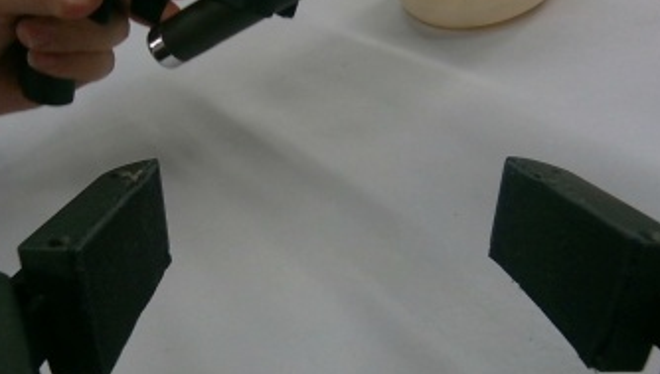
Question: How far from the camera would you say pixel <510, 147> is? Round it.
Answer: That's 0.21 metres.

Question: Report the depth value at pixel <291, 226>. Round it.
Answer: That's 0.21 metres.

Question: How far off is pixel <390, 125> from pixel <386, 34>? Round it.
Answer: Roughly 0.09 metres in a straight line.

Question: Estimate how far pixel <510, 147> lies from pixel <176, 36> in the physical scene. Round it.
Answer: Best guess: 0.16 metres.

